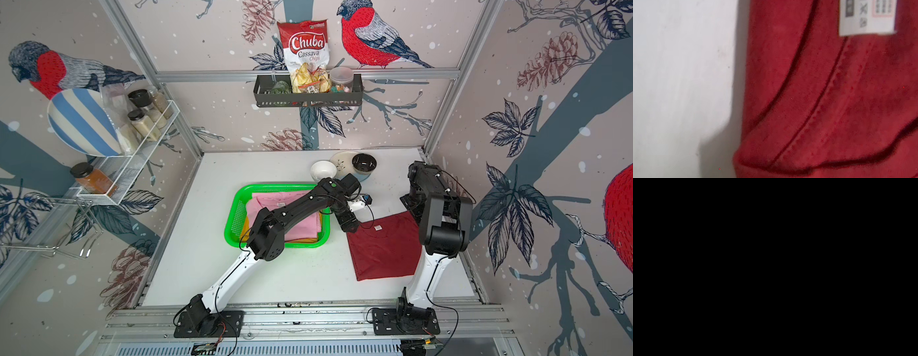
Give me the range from the camera to the surface at (686,116). Give it in inches. Roughly is fine. Number only.
3
What's the distance to the surface at (917,27) from the camera position? Give it in inches. Roughly is fine. Number only.
4
In this image, is the surface at (815,141) over 2.4 inches away from the camera? Yes or no?
yes
How far into the scene is the surface at (913,87), counting from the camera? Give it in inches. Roughly is fine. Number only.
4
So how far away from us is the surface at (785,18) in this picture? Give it in inches. Roughly is fine. Number only.
4
Please report the distance between the lens and the surface at (705,45). Give it in inches. Roughly is fine. Number only.
3
